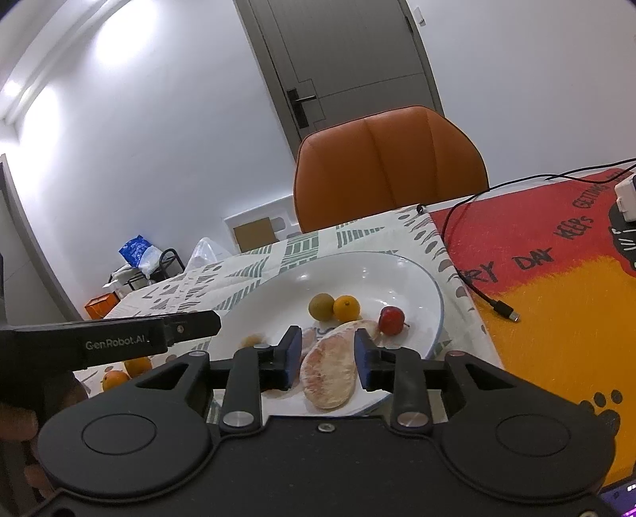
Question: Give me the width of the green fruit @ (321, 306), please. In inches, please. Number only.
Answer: 0.9

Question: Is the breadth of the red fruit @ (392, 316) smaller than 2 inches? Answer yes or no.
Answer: Yes

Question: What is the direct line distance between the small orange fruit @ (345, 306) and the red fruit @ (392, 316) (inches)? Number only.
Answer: 1.9

